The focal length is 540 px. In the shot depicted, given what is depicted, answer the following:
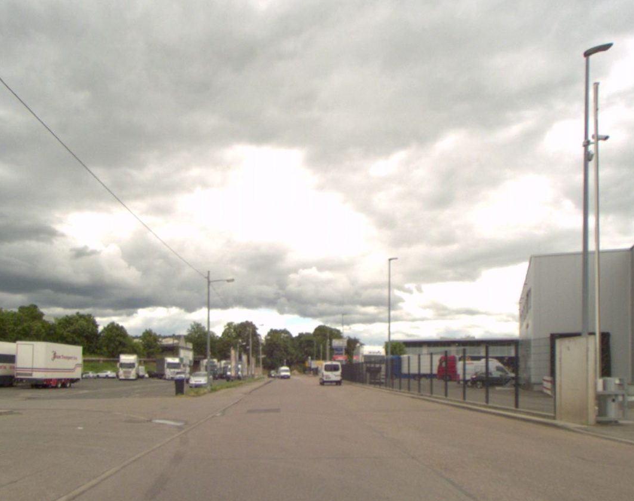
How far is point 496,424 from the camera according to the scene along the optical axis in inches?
573

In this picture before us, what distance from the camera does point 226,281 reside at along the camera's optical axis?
37.1m

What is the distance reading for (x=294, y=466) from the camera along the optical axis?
854 centimetres

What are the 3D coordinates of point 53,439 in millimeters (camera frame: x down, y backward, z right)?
(4370, -11731, -6212)

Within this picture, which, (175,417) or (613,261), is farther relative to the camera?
(613,261)

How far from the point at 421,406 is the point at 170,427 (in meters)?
10.7

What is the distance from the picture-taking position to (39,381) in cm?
4334

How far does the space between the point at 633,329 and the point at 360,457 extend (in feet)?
112

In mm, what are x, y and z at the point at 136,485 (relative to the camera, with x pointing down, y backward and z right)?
(3409, -7312, -2675)

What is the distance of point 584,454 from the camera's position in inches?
380

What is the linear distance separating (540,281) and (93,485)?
37.6 meters

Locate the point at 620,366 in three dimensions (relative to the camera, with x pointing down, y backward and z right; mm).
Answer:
(7933, -37002, 20070)

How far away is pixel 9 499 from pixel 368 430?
923 centimetres

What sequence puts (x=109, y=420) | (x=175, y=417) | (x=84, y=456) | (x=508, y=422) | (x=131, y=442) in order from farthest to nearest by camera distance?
1. (x=175, y=417)
2. (x=109, y=420)
3. (x=508, y=422)
4. (x=131, y=442)
5. (x=84, y=456)

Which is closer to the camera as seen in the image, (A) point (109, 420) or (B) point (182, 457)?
(B) point (182, 457)

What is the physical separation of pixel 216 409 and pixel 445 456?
45.7 feet

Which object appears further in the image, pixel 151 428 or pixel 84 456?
pixel 151 428

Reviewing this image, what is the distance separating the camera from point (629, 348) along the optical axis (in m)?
37.1

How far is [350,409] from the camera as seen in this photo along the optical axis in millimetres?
20507

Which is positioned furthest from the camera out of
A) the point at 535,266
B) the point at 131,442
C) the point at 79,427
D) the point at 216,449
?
the point at 535,266

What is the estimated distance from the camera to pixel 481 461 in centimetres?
890

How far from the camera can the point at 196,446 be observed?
1110 centimetres

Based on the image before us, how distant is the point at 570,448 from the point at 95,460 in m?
9.13
